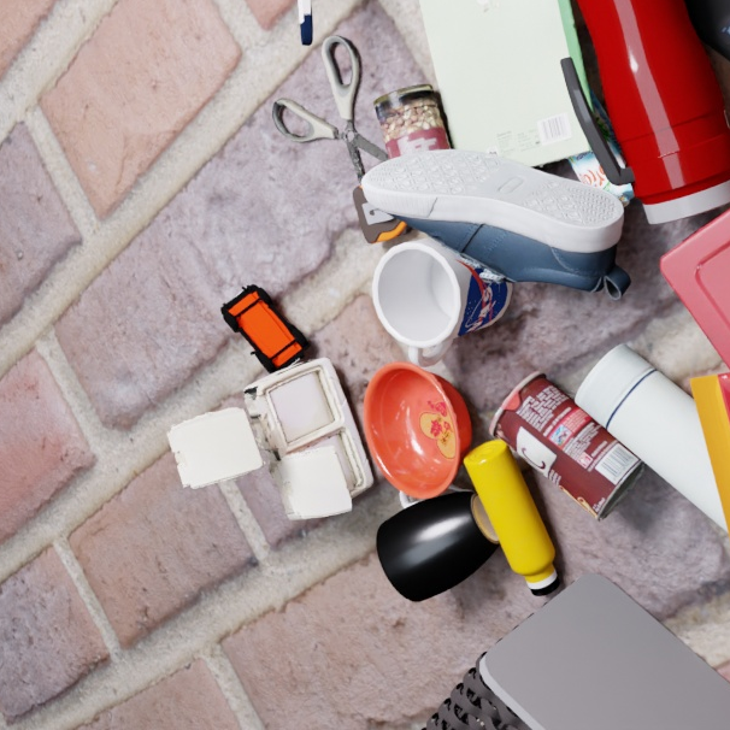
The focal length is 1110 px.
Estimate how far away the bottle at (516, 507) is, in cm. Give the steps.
Edges: (481, 444), (548, 593)
Physical size parallel to the image plane: about 14.7 cm
Apparent size = sqrt((548 - 481)^2 + (593 - 444)^2) = 163 px
Depth = focal length * physical size / apparent size = 1110 * 14.7 / 163 = 100.1 cm
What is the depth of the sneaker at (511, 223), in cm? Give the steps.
Edges: (362, 191), (629, 277)
Physical size parallel to the image plane: about 23.1 cm
Apparent size = sqrt((629 - 362)^2 + (277 - 191)^2) = 281 px
Depth = focal length * physical size / apparent size = 1110 * 23.1 / 281 = 91.2 cm
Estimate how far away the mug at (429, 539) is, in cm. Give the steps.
Edges: (381, 568), (488, 517)
Physical size parallel to the image plane: about 11.1 cm
Apparent size = sqrt((488 - 381)^2 + (568 - 517)^2) = 119 px
Depth = focal length * physical size / apparent size = 1110 * 11.1 / 119 = 103.5 cm
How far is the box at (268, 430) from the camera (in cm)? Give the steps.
Edges: (182, 484), (356, 422)
Physical size parallel to the image plane: about 17.2 cm
Apparent size = sqrt((356 - 182)^2 + (484 - 422)^2) = 185 px
Depth = focal length * physical size / apparent size = 1110 * 17.2 / 185 = 103.2 cm
